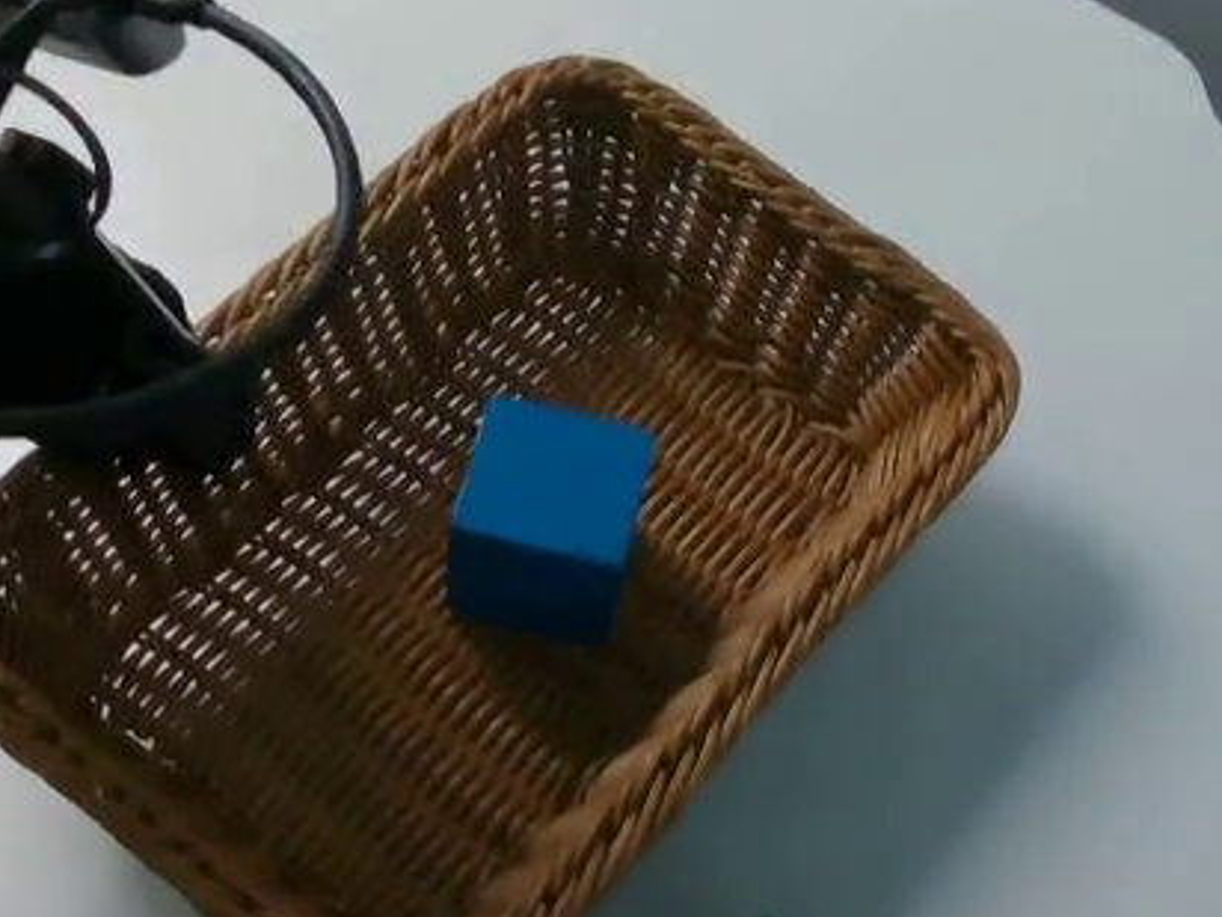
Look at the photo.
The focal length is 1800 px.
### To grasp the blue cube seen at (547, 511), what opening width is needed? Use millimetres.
About 54 mm

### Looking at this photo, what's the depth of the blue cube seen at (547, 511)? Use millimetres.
About 527 mm

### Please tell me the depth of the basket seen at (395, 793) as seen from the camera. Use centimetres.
About 54.3 cm

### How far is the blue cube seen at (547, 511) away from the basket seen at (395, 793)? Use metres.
About 0.097 m

